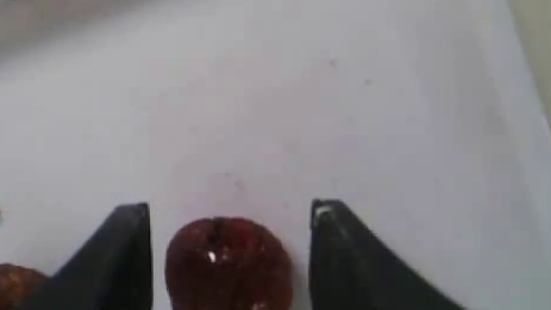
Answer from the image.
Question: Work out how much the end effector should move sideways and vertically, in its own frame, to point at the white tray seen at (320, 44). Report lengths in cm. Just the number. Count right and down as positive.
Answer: (+2.0, -3.6)

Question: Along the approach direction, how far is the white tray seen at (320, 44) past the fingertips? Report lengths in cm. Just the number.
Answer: 2.3

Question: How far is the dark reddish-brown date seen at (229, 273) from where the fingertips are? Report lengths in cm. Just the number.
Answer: 1.0

